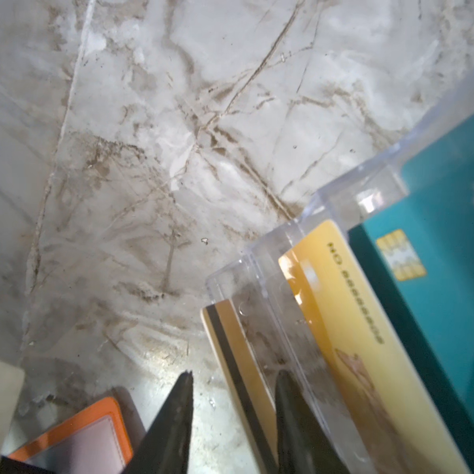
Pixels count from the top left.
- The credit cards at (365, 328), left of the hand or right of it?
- right
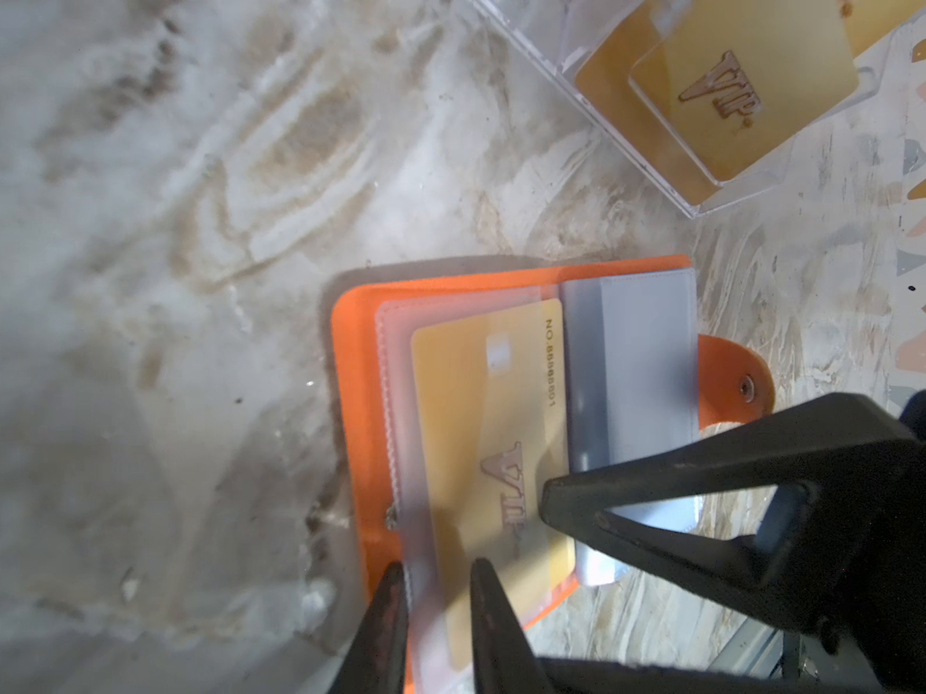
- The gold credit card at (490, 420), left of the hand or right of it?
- right
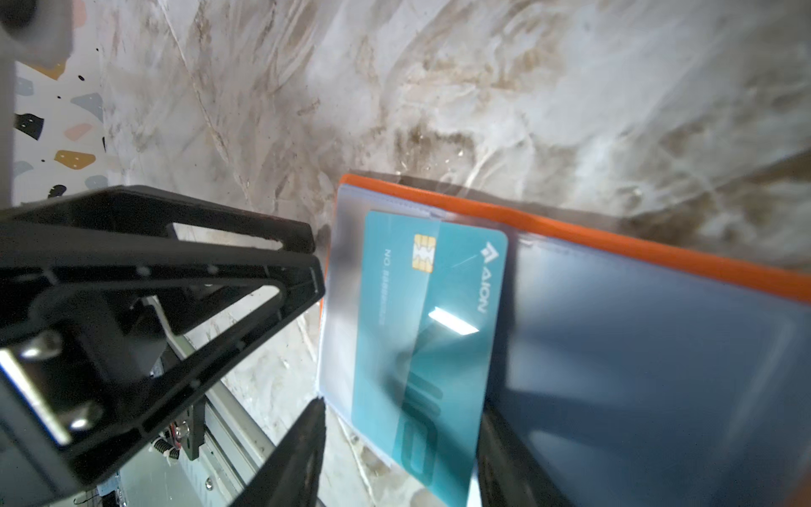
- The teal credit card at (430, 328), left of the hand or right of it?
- right
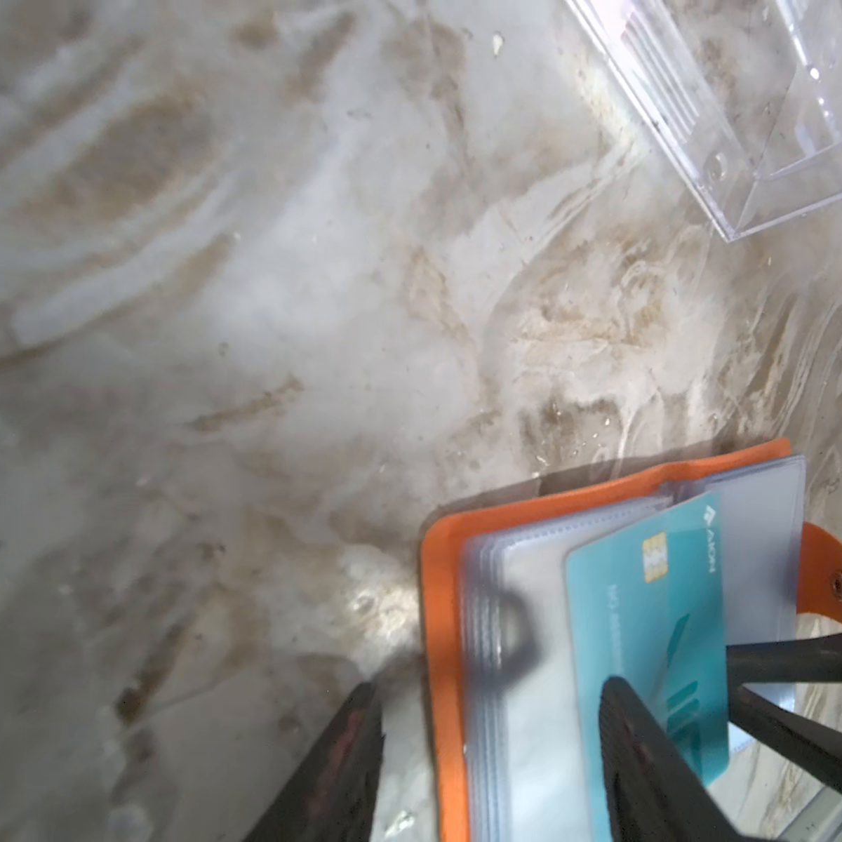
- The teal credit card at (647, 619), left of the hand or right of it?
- right
